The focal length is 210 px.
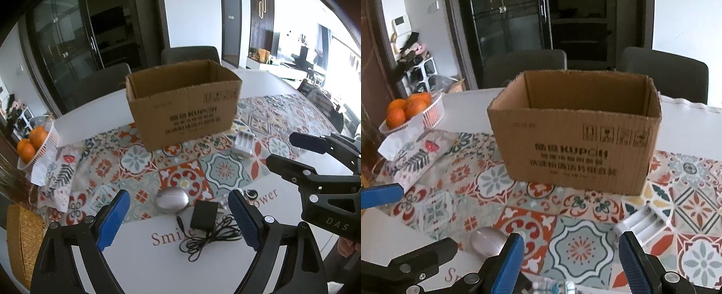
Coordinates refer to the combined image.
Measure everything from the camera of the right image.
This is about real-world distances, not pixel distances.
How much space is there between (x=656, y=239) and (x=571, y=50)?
3.398 meters

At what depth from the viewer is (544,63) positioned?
74.0 cm

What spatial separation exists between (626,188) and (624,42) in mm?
1475

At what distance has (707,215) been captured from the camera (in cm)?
25.0

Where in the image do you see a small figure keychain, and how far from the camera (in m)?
[553,290], 0.199 m

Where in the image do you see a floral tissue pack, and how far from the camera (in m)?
(416,156), 0.425 m

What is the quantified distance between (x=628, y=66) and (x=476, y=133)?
1.998ft

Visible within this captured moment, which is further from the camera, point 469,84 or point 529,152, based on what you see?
point 469,84

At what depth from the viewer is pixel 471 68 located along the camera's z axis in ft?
5.959

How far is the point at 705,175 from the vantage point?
315 mm

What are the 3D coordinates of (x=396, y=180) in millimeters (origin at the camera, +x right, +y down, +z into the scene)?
(-317, 56, 377)

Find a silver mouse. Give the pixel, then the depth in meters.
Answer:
[486,241], 0.259 meters

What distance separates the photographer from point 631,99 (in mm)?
353

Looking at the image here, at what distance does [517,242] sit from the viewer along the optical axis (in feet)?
0.326

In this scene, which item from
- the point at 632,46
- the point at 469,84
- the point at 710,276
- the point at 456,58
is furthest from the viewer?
the point at 469,84

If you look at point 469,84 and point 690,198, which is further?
point 469,84

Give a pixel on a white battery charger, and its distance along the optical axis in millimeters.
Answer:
(647, 224), 258 millimeters

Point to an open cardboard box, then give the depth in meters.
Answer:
(578, 138), 0.272 meters

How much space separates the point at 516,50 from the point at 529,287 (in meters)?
1.734

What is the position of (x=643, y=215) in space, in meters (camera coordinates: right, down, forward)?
(0.148, 0.097, 0.271)

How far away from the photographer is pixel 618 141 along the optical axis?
0.253m

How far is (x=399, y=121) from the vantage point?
53.6 centimetres
